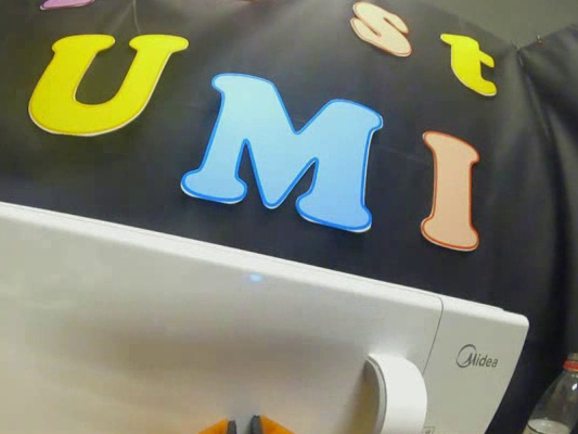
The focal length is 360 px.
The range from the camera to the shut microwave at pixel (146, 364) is 11.4 centimeters.
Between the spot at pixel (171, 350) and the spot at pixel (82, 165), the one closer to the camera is the spot at pixel (171, 350).
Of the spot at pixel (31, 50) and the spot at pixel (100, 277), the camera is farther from the spot at pixel (31, 50).
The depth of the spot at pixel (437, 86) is 78.6 centimeters.
